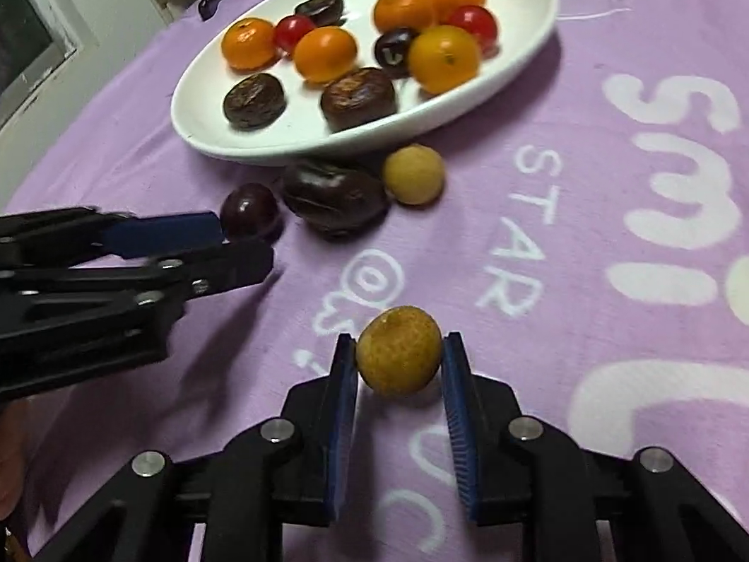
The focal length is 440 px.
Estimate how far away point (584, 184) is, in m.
0.165
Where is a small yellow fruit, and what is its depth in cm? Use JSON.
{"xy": [414, 173], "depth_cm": 17.1}
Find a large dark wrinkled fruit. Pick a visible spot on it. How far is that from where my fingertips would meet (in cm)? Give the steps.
Where the fingertips would meet: at (406, 357), depth: about 12.9 cm
Large dark wrinkled fruit: at (336, 196), depth: about 16.5 cm
Ahead = object depth - fingertip depth = 16.5 - 12.9 = 3.6 cm
Right of the fingertips: about -2.7 cm
Down from the fingertips: about -5.2 cm
Total distance = sqrt(ahead^2 + right^2 + down^2) = sqrt(3.6^2 + (-2.7)^2 + (-5.2)^2) = 6.9 cm
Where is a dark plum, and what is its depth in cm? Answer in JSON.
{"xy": [249, 210], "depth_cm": 17.9}
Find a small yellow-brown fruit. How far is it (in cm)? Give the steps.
Location: (398, 351)
Edges: (367, 385), (433, 319)
Size in the image = sqrt((433 - 367)^2 + (385 - 319)^2) = 93 px
Actual size: about 2.5 cm
Distance from the camera = focal length * actual size / size in the image = 440 * 2.5 / 93 = 11.8 cm
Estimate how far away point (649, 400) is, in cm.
10.9
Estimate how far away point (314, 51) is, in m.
0.232
